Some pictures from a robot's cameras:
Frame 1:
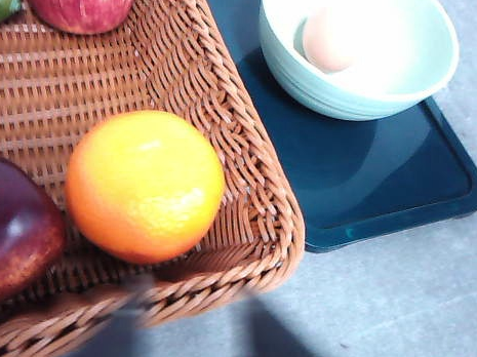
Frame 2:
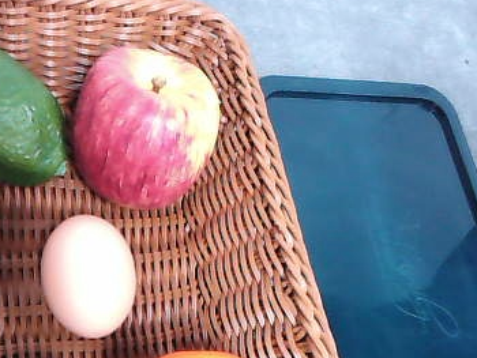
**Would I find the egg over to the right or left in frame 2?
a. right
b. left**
b

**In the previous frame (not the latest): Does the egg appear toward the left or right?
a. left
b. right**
b

